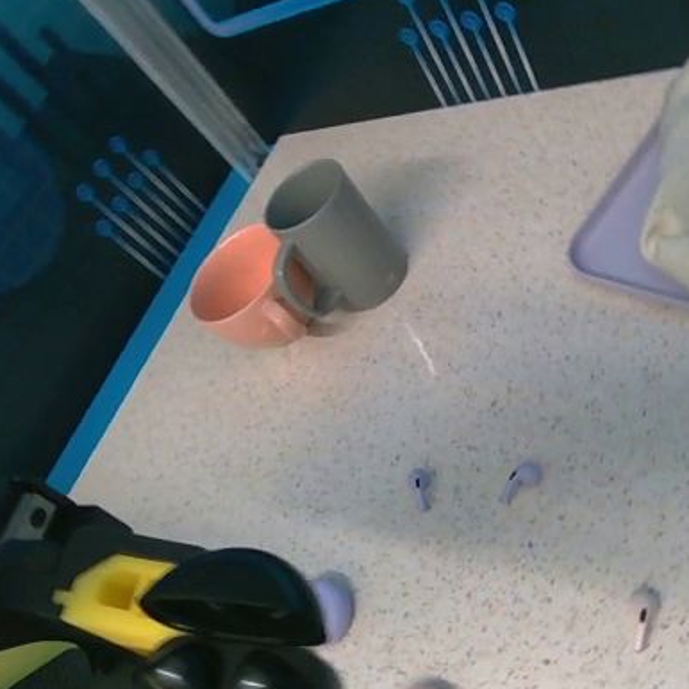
Imagine a barrier running down the right edge of the frame. Which would be nearer to it sideways, the orange cup or the tiny lilac earbud at column 529, row 475?
Answer:
The tiny lilac earbud.
Facing the camera, which way do I nudge the orange cup so it gets nearer the tiny lilac earbud at column 529, row 475, my right or left?
Answer:
Left.
Advising a photographer using on-camera flash on two matching objects: which risks being underexposed, the tiny lilac earbud at column 529, row 475 or the orange cup?
Answer:
The orange cup.
If a sensor reports each object's distance from the lens in meters, which reading would be lower, the orange cup or the tiny lilac earbud at column 529, row 475?
Answer:
The tiny lilac earbud.
